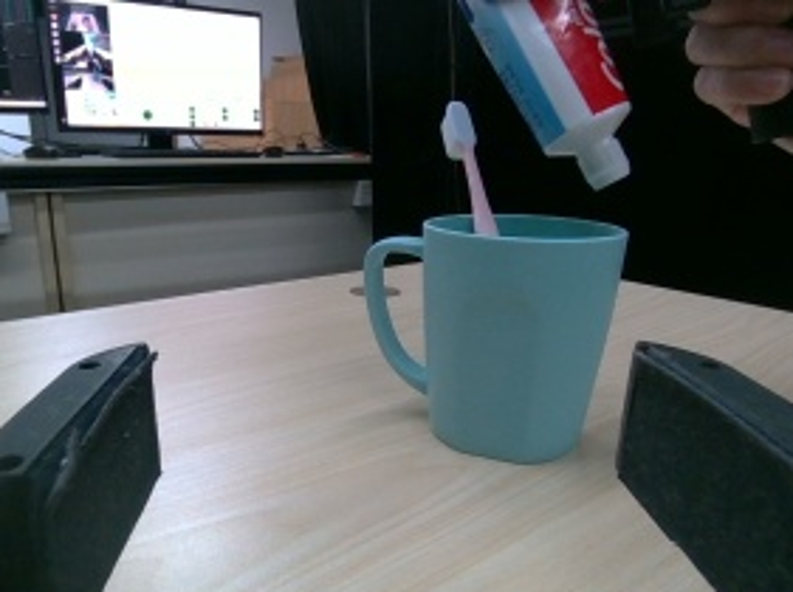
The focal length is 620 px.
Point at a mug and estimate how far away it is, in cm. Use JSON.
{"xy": [512, 339], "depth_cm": 25.0}
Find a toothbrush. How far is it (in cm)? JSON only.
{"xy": [458, 131], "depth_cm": 32.1}
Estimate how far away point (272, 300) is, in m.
0.548
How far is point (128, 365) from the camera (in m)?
0.094
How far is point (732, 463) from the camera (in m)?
0.076
